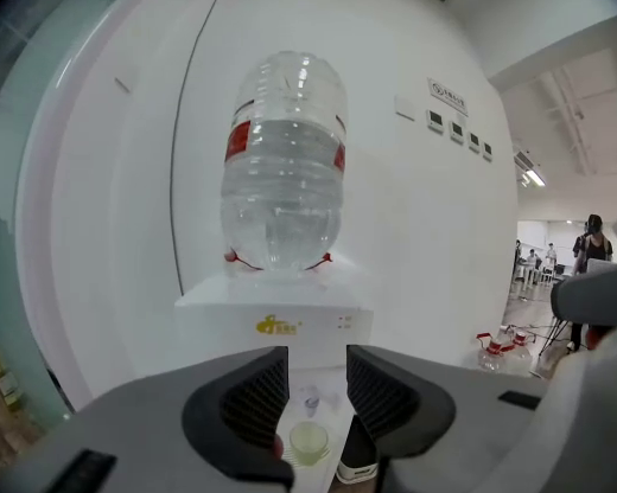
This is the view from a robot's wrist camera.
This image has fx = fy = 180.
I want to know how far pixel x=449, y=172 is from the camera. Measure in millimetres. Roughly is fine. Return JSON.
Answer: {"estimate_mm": 601}
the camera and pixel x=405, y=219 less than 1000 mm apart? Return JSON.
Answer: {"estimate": true}
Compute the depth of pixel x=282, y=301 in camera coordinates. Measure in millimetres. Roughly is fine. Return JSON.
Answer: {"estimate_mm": 245}
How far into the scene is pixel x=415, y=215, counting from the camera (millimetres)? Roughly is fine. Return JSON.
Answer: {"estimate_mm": 587}
